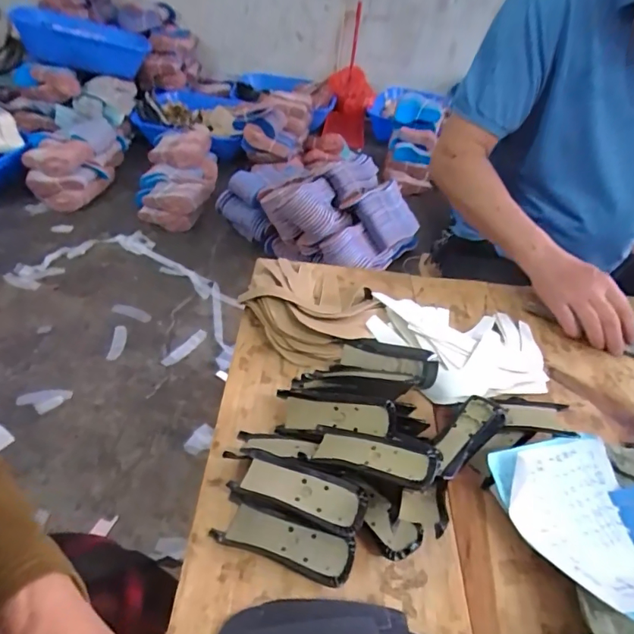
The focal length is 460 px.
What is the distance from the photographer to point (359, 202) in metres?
1.76

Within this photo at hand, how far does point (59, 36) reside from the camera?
2094 mm

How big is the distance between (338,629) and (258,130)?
2095 mm

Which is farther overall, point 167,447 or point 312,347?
point 167,447

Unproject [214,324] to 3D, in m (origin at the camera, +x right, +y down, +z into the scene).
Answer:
(-0.329, 0.023, 1.491)

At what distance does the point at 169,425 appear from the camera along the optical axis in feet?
4.13

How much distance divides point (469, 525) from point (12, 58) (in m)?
2.70

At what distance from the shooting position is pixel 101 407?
4.233ft

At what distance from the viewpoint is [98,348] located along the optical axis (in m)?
1.45

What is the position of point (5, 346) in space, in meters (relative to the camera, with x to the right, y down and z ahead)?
(-0.974, 0.091, 1.445)

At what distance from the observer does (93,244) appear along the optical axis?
1.82 metres

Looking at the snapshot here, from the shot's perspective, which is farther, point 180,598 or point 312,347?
point 312,347

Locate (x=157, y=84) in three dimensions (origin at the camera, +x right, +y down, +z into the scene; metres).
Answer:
(-0.785, -1.143, 2.270)

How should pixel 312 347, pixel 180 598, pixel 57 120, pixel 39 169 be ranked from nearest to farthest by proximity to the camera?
pixel 180 598 → pixel 312 347 → pixel 39 169 → pixel 57 120

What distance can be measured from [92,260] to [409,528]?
162.9 centimetres

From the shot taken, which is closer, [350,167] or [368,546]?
[368,546]

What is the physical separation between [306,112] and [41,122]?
4.023 feet

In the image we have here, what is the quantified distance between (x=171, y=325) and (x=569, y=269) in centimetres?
119.8

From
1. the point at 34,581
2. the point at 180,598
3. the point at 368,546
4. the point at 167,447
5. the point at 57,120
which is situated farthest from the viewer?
the point at 57,120

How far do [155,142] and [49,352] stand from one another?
124.7 centimetres

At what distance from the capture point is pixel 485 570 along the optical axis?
40.1 centimetres

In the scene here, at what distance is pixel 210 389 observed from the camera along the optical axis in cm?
138.2

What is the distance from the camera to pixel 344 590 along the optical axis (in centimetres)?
37.3
